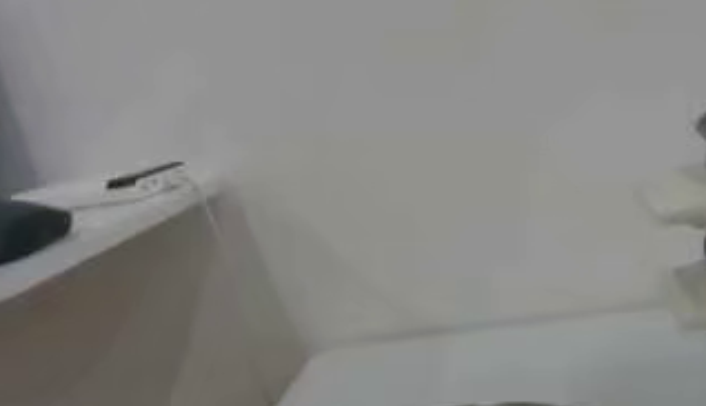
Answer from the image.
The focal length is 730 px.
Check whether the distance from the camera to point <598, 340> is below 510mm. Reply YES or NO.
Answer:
NO
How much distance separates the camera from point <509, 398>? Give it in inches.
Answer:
23.4
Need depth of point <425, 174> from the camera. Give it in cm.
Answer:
74.2
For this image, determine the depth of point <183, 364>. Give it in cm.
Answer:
87.4
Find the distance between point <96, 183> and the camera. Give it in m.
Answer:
0.801
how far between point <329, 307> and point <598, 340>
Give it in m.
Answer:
0.297
